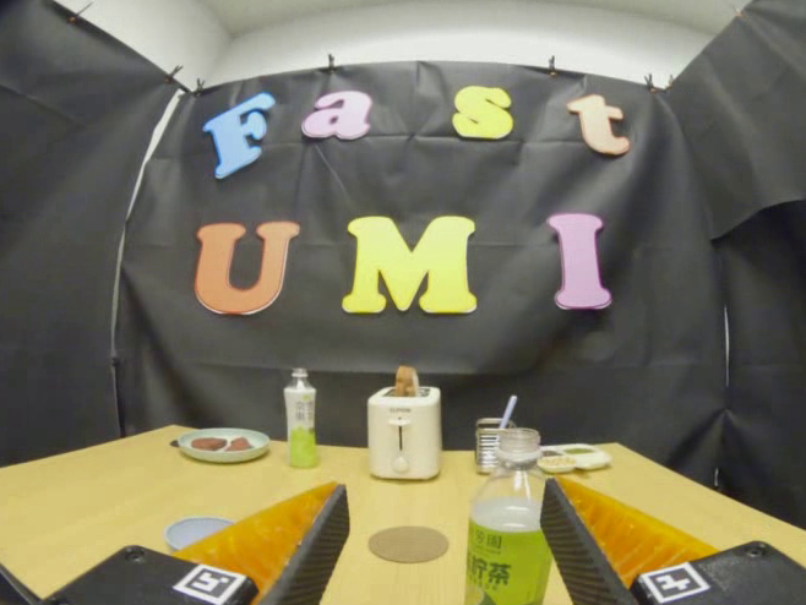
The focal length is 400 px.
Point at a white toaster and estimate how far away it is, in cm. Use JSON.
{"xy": [403, 415], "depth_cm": 64.6}
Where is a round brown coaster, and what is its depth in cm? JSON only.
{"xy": [408, 544], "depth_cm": 38.8}
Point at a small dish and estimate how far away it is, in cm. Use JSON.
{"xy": [228, 434], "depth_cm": 78.6}
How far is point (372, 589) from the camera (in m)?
0.283
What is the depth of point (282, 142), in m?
1.032
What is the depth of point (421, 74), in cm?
104.9
